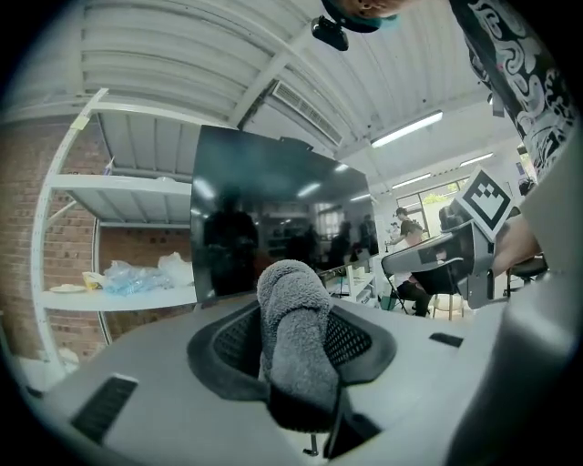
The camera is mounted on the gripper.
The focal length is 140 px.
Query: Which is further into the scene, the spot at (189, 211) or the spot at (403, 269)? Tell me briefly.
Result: The spot at (189, 211), I'd say.
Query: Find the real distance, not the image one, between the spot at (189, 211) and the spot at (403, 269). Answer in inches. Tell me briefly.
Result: Close to 38.2 in.
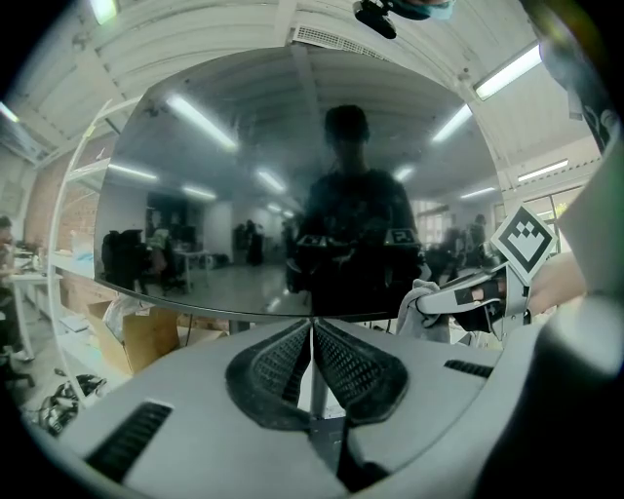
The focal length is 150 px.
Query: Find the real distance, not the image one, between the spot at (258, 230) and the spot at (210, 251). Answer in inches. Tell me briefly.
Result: Close to 3.8 in.
